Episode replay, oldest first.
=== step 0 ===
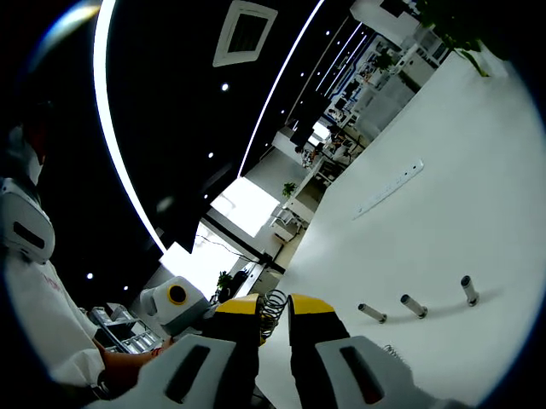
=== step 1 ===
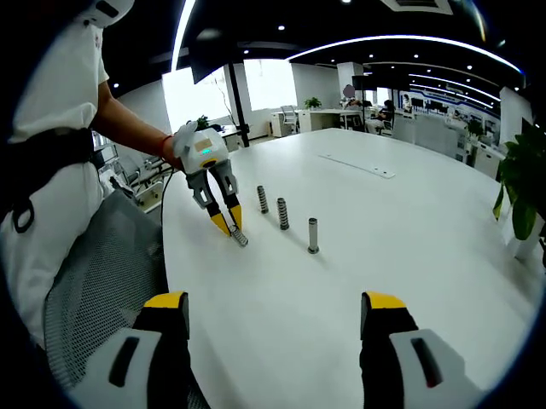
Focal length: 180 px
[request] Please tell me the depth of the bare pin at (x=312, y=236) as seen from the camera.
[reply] 0.25 m
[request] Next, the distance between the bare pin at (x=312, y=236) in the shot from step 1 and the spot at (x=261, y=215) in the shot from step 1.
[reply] 0.15 m
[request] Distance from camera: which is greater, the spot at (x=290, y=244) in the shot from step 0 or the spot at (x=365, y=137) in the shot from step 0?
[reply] the spot at (x=290, y=244) in the shot from step 0
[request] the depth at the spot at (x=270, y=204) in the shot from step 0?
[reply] 5.35 m
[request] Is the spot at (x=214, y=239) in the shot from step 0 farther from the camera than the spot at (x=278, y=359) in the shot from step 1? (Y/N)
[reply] Y
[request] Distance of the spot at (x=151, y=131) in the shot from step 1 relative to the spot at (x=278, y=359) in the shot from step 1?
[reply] 0.43 m
